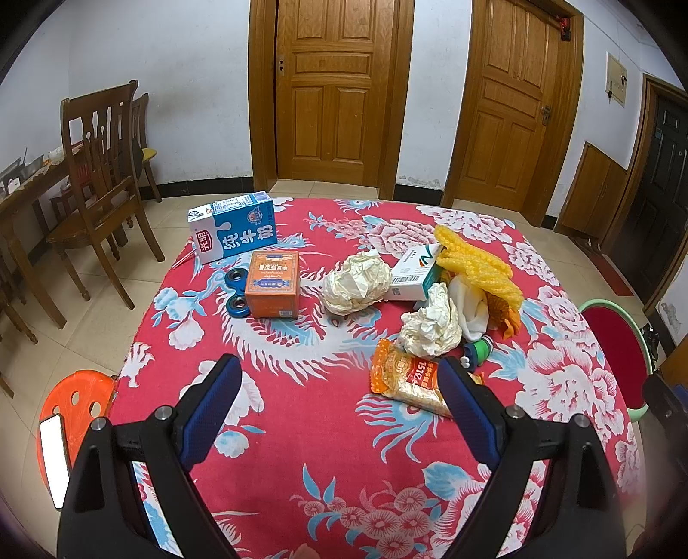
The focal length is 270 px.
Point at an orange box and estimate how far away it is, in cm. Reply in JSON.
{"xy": [272, 283], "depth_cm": 21.9}
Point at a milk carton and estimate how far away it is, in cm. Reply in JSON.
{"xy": [234, 232], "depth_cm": 30.4}
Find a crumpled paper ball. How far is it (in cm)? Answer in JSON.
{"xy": [430, 326], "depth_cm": 17.4}
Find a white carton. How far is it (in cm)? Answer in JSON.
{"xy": [412, 273], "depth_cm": 25.9}
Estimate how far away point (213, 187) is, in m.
1.738
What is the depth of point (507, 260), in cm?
34.5
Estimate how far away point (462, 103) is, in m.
1.239
